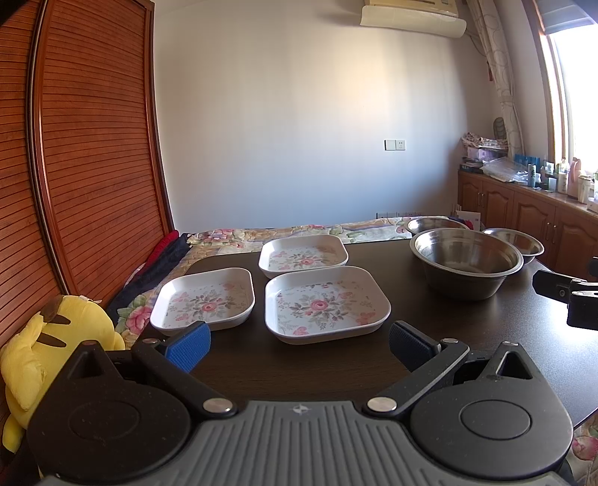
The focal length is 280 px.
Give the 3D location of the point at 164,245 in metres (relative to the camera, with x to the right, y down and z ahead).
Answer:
(-0.639, -0.069, 1.183)

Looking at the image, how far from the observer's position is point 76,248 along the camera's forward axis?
664 millimetres

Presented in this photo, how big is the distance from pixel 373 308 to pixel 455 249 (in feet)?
0.63

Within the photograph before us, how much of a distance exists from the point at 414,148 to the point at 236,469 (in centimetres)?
235.9

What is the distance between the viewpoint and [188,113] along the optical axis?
1.91m

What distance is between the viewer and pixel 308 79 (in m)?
1.82

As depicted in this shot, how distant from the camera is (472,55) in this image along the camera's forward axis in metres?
1.59

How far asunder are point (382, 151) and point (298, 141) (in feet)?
2.18

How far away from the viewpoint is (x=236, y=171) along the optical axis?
2.11m

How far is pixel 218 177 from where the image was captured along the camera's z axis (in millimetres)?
2132

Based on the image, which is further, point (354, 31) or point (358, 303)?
point (354, 31)

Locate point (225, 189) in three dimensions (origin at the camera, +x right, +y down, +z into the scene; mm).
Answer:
(-628, -579, 2172)

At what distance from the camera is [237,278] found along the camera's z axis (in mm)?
450

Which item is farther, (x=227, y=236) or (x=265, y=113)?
(x=265, y=113)

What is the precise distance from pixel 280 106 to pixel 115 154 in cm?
141.6

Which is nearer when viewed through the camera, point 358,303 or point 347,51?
point 358,303

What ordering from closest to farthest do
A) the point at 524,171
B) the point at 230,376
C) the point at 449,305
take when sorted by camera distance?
the point at 230,376 → the point at 449,305 → the point at 524,171

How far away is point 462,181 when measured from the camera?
199.8 centimetres

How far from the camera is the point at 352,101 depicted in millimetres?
1879

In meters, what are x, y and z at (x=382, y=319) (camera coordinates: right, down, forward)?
(0.088, 0.066, 0.297)

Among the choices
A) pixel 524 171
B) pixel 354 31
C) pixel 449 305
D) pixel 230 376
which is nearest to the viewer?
pixel 230 376

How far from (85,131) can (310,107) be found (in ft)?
5.43

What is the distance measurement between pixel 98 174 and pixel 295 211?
162.0cm
